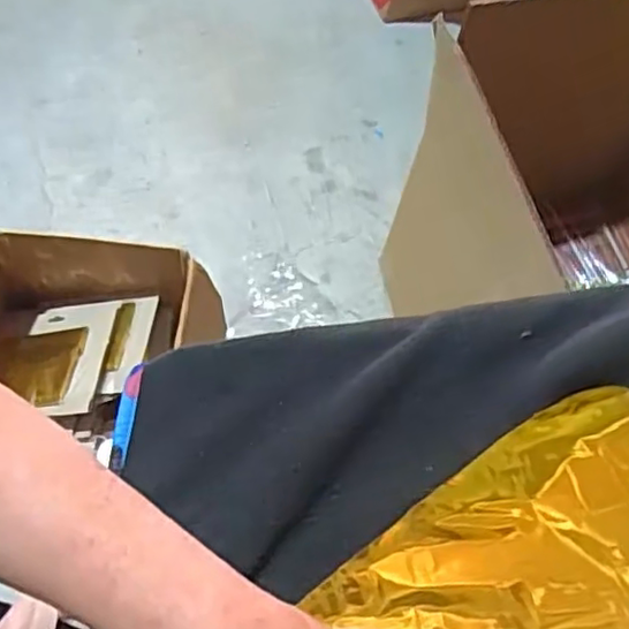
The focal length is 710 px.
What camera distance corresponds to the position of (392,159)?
139.2cm

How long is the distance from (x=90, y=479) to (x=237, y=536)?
88 millimetres

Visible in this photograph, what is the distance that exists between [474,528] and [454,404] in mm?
69

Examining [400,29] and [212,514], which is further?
[400,29]

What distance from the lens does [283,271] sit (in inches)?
49.67

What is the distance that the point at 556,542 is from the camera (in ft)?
1.31

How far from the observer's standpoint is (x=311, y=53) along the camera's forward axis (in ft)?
4.98

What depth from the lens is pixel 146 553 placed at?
328mm

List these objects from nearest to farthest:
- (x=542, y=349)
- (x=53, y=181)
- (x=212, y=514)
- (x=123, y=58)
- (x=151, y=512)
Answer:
(x=151, y=512) < (x=212, y=514) < (x=542, y=349) < (x=53, y=181) < (x=123, y=58)

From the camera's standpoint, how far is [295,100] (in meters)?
1.43

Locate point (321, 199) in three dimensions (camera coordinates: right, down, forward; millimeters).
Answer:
(12, -227, 1345)

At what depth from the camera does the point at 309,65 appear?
1.50 metres

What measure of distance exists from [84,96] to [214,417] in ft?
3.91

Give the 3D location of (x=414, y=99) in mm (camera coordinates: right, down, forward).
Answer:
(206, -455, 1451)

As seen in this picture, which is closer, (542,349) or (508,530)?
(508,530)

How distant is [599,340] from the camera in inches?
17.76

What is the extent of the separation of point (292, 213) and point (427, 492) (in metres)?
0.96

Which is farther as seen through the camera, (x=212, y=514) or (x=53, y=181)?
(x=53, y=181)

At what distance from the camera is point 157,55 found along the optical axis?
4.793ft

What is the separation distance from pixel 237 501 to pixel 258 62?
1254 mm

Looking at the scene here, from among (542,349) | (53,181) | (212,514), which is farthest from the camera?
(53,181)

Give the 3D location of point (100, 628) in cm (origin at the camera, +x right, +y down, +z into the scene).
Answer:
(-9.5, 13.6, 32.3)

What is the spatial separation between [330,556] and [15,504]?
0.16 metres
